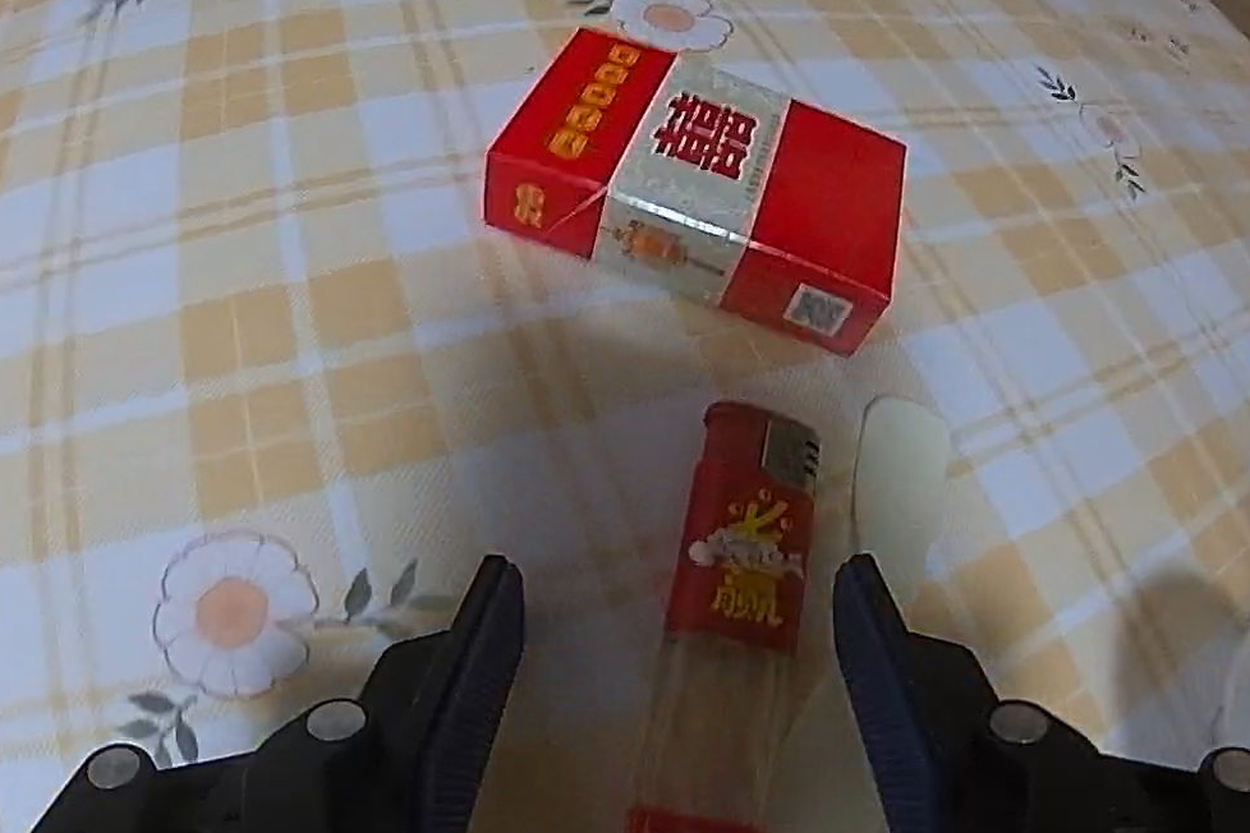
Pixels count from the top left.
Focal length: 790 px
how long the red cigarette pack at (x=681, y=175) is? Reply in plain English.
Somewhere around 3.4 inches.

Which is closer: the red cigarette pack at (x=681, y=175), the red lighter at (x=739, y=584)? Reply in plain English.
The red lighter is nearer.

